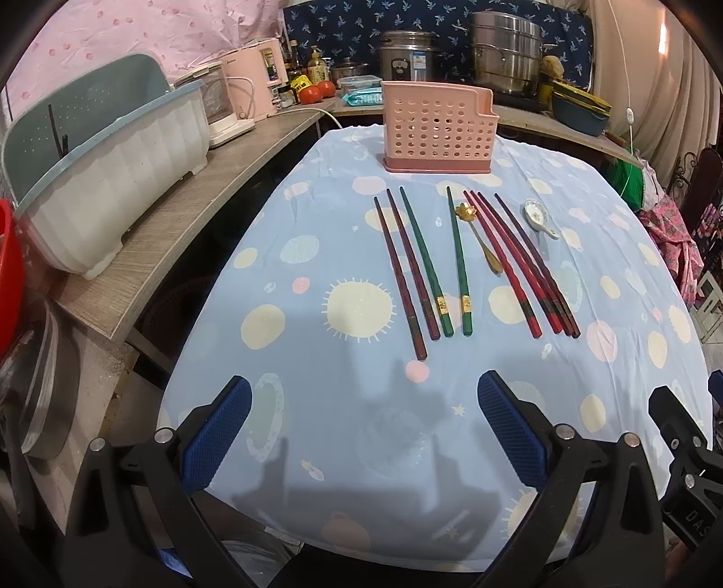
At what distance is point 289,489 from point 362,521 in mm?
56

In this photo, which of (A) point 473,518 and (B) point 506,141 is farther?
(B) point 506,141

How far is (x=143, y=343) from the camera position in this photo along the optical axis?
0.287 meters

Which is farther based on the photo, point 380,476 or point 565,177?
point 565,177

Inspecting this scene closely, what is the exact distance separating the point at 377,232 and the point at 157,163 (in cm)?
36.8

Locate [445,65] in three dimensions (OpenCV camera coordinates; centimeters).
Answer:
(38.5, -105.6, 92.6)

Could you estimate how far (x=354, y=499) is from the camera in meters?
0.152

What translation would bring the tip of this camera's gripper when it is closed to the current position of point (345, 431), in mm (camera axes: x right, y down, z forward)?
(-12, 65, 55)

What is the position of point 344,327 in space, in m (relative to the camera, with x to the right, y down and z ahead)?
(-0.016, 0.030, 0.243)

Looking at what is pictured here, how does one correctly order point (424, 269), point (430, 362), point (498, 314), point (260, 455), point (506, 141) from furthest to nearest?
point (506, 141) → point (424, 269) → point (498, 314) → point (430, 362) → point (260, 455)

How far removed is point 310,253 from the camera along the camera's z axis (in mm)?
307

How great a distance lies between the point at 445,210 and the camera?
342 millimetres

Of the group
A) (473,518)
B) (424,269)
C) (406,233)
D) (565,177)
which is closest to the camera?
(473,518)

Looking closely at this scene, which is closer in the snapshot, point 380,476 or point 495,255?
point 380,476

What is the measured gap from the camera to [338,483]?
0.524ft

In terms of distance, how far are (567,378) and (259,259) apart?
1.131ft

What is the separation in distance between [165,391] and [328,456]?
18.1 centimetres

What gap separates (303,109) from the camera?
0.628 m

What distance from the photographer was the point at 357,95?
0.688 meters

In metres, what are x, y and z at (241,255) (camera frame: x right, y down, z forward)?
(-0.150, -0.047, 0.321)

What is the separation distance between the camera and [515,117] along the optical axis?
2.040 feet

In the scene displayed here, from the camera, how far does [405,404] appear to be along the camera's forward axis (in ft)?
0.641

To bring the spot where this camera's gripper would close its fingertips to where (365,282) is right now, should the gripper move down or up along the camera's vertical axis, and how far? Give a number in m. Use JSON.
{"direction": "up", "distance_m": 0.046}

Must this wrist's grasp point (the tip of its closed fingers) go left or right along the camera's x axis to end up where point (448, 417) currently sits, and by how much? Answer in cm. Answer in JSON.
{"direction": "right", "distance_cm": 6.4}

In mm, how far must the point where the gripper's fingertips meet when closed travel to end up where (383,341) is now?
103

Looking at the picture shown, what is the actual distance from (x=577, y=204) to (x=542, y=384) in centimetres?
34.9

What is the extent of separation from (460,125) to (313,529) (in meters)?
0.502
